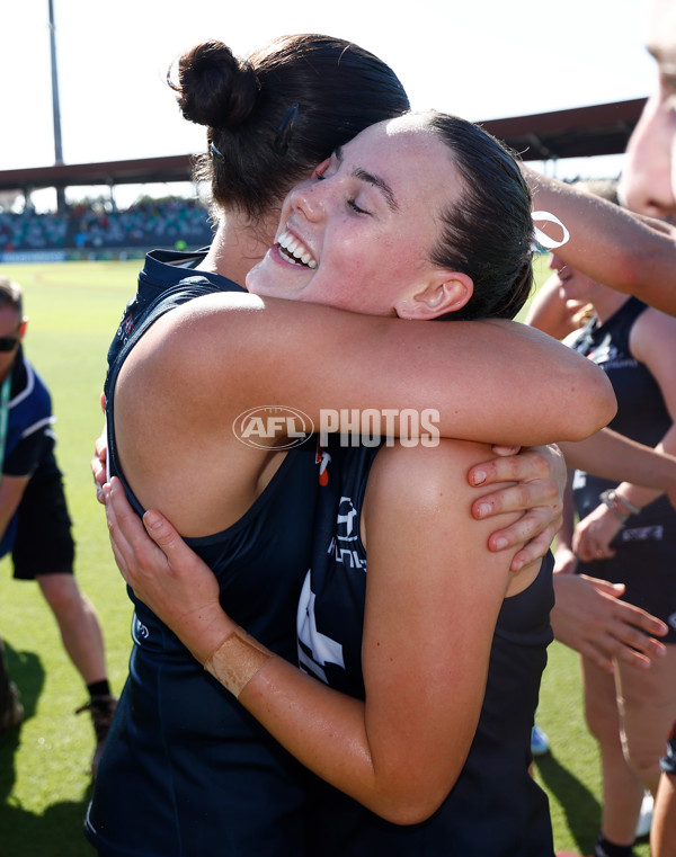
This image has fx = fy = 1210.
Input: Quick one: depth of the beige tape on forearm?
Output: It's 1181 millimeters away.
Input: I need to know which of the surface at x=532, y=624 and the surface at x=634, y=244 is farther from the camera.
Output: That would be the surface at x=634, y=244.
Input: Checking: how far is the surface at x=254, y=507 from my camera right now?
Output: 1192 millimeters.
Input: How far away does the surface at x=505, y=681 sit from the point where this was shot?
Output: 1195 millimeters, roughly.
